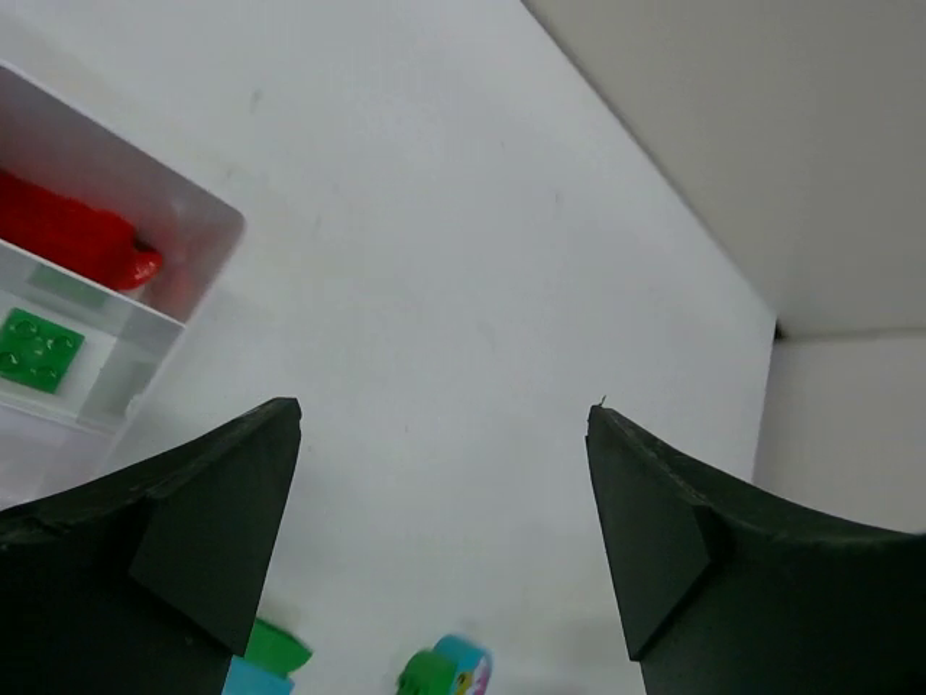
The green lego seen at x=39, y=348 lies roughly 227 millimeters from the fingertips.
